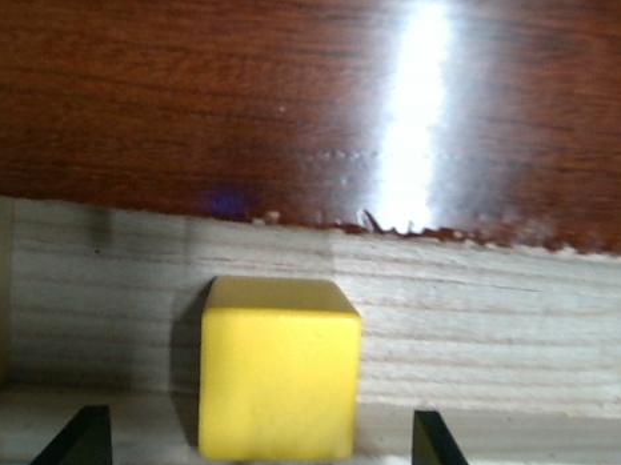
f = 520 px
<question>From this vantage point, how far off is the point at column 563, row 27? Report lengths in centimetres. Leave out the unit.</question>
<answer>12.3</answer>
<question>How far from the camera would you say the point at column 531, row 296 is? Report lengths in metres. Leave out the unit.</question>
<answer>0.226</answer>
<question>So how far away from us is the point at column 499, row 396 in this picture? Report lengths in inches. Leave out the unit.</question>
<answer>9.0</answer>
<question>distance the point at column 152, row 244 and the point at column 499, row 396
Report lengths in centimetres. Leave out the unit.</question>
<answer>16.3</answer>
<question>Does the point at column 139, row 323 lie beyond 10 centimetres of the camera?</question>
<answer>Yes.</answer>
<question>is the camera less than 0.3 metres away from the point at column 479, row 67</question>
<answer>Yes.</answer>
